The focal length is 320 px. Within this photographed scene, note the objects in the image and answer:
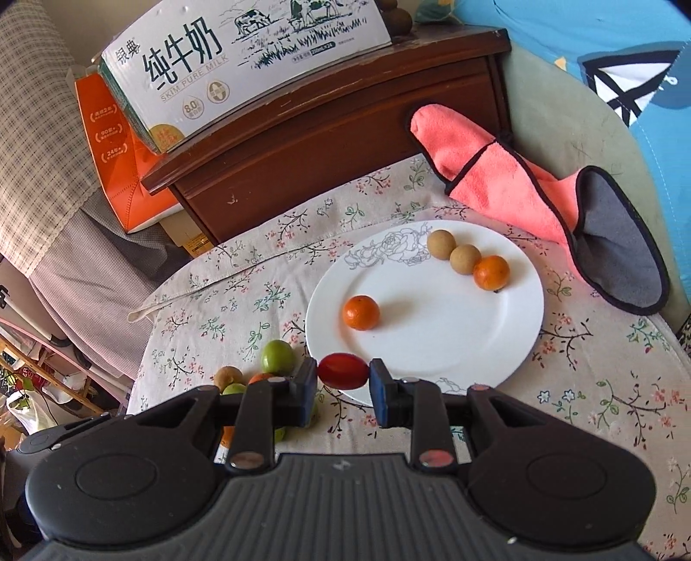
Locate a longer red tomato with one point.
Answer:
(343, 370)

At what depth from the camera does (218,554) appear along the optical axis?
32 millimetres

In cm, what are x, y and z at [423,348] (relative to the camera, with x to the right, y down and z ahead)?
(6.3, 4.4, 23.9)

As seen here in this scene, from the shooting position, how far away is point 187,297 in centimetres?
43.2

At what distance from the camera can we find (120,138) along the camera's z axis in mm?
434

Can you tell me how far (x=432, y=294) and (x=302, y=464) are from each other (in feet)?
0.77

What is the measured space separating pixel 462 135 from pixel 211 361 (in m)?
0.37

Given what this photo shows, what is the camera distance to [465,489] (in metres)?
0.05

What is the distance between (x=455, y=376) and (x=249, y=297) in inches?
10.13

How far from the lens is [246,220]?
0.42m

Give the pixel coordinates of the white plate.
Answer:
[454, 337]

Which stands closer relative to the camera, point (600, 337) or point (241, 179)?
point (600, 337)

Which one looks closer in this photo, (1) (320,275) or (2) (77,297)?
(1) (320,275)

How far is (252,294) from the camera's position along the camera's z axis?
37.4 cm

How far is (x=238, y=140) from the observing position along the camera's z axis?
32.6 cm

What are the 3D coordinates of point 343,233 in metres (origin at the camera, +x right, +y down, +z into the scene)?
(0.002, -0.070, 0.390)

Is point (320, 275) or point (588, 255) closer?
point (588, 255)

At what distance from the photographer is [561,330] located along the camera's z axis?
0.20m

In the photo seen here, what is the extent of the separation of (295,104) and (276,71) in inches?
2.99
